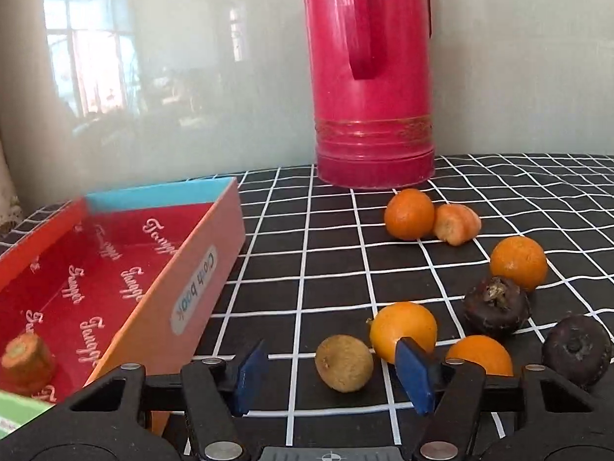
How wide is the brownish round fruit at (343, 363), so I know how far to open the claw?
About 3 centimetres, judging by the image.
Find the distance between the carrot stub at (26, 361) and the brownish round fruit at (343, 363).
It's about 18 centimetres.
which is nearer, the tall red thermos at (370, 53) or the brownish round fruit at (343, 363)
That's the brownish round fruit.
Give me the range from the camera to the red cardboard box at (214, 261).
Looks like 23 centimetres.
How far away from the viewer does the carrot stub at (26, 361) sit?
Somewhere near 15 centimetres.
